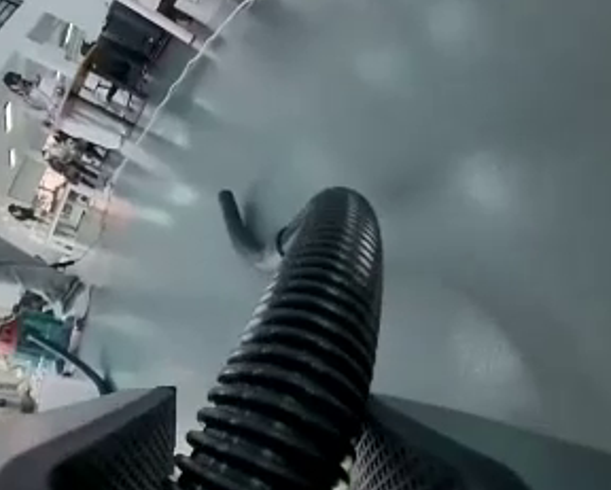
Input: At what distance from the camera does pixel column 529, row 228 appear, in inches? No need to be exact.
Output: I'd say 10 in.
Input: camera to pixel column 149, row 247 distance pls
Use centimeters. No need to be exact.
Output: I'd say 103 cm.
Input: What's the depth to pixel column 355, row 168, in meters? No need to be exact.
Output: 0.44 m from the camera.
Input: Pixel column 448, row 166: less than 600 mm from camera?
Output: yep
